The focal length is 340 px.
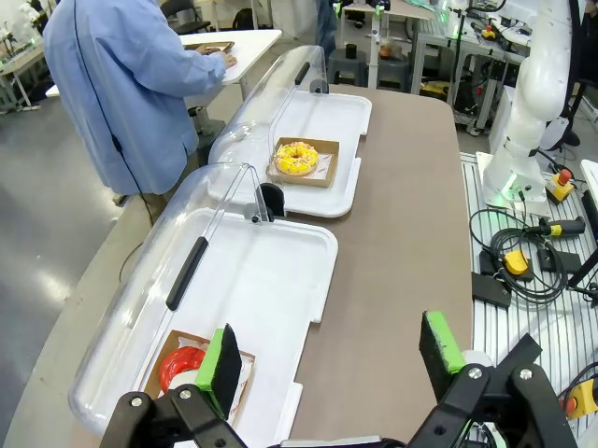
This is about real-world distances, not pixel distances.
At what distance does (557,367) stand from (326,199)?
2.142ft

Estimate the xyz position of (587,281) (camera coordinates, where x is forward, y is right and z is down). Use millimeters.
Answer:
(668, 792, 147)

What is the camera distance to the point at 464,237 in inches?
24.16

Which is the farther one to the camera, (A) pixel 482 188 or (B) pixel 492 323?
(A) pixel 482 188

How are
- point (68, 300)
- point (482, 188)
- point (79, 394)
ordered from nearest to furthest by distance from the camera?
point (79, 394) < point (482, 188) < point (68, 300)

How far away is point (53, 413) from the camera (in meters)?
1.120

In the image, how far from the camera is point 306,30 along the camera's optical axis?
3.017 m

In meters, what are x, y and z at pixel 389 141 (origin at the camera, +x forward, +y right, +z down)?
(0.805, 0.229, -0.215)

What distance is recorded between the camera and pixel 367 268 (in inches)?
22.97

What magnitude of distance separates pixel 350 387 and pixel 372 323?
0.112 metres

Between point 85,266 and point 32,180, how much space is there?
1.382 meters

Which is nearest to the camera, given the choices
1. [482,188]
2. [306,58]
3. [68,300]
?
[306,58]

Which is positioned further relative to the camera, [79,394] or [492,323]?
[492,323]

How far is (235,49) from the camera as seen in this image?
4.269 ft

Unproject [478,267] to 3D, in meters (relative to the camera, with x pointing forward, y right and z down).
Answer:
(0.727, 0.435, 0.095)

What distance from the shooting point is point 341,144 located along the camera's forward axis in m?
0.792

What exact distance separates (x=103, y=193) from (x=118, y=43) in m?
1.868

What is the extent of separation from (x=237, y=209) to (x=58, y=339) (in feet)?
4.799

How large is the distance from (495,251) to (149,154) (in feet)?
2.826

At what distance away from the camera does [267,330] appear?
51.1 cm

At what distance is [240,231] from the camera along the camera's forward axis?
0.637m

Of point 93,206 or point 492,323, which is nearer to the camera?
point 492,323

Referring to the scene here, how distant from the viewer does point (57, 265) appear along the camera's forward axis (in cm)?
170.9
